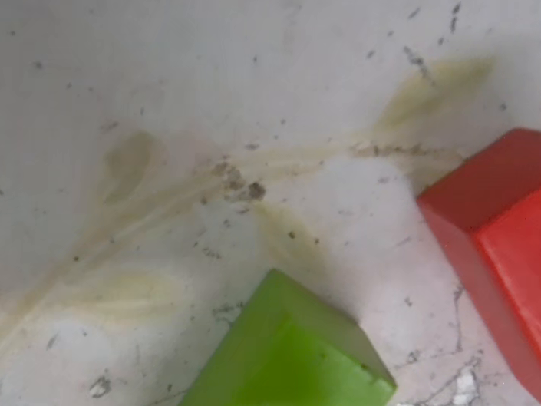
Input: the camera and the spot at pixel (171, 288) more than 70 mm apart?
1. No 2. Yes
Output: 2
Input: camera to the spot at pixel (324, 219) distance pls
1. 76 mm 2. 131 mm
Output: 2
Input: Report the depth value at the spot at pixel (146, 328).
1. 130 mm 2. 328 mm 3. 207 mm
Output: 1
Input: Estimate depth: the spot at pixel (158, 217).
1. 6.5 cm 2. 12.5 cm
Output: 2
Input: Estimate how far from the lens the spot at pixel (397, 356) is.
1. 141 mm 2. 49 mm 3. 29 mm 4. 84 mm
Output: 1
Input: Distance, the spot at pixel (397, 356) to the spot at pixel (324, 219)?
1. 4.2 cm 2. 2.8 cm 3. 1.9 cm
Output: 1
